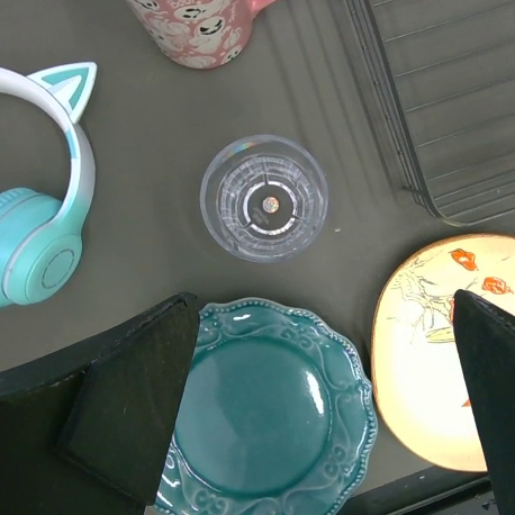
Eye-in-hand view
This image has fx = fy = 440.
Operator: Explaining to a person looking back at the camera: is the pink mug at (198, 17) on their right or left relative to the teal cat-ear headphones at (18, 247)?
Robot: left
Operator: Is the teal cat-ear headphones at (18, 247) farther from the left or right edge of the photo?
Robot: right
